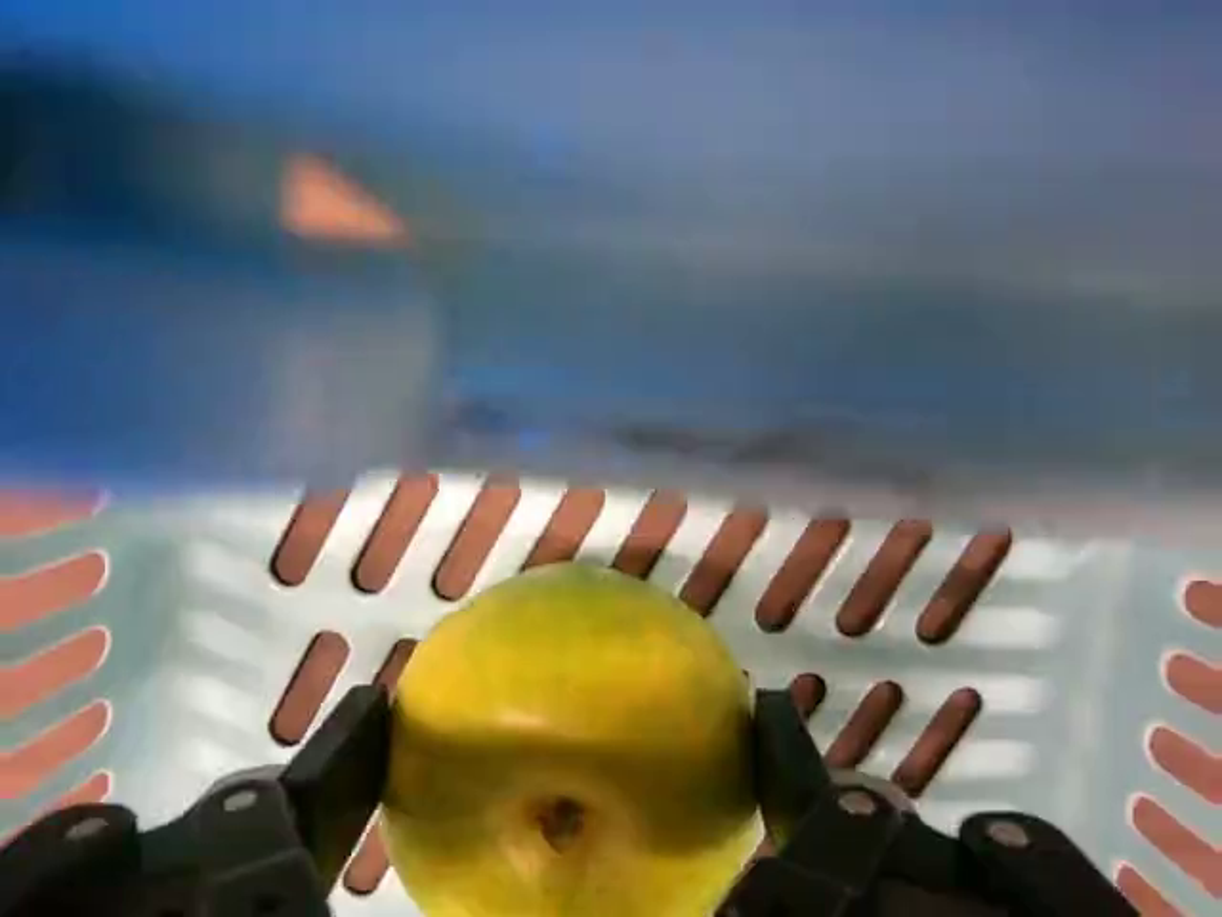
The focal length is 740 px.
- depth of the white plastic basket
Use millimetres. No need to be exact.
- About 193 millimeters.
